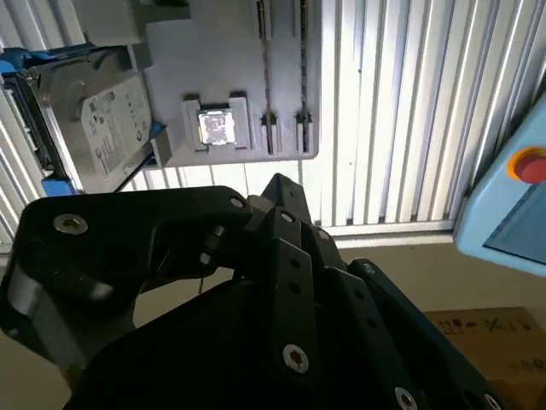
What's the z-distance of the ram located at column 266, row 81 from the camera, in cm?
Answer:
32.7 cm.
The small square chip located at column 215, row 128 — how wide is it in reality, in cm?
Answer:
3.8 cm.
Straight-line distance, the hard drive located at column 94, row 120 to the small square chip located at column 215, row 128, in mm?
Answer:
122 mm.
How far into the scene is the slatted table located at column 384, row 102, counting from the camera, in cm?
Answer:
34.6 cm.
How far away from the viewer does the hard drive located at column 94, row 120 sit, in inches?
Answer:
9.6 in.
